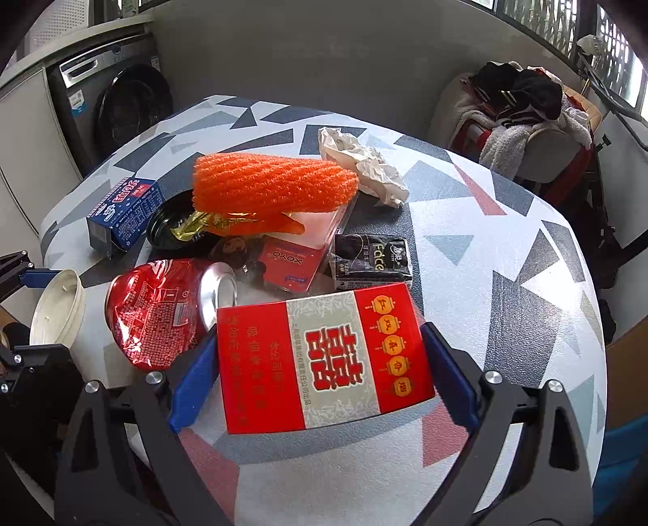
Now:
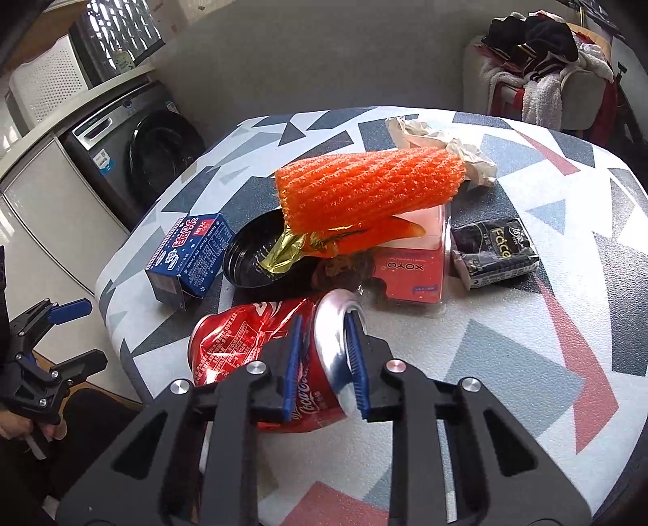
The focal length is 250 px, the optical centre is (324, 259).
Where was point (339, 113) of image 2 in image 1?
[295, 111]
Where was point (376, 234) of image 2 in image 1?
[264, 225]
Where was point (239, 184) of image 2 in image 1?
[184, 157]
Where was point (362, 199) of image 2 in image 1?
[249, 195]
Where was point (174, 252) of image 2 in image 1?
[113, 206]
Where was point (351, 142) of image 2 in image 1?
[292, 140]
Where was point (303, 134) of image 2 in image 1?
[255, 123]
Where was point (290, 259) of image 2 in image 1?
[195, 231]
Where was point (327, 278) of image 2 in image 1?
[221, 253]
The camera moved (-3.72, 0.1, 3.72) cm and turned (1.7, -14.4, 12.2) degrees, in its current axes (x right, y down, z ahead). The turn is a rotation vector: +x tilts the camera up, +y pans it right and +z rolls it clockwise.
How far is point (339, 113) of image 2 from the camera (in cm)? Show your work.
Same point in image 1: (295, 111)
Lens distortion: too large to triangulate
Depth by eye ~ 44.3 cm
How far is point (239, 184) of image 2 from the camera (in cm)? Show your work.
Same point in image 1: (184, 157)
Lens distortion: too large to triangulate
Depth by eye ~ 35.5 cm
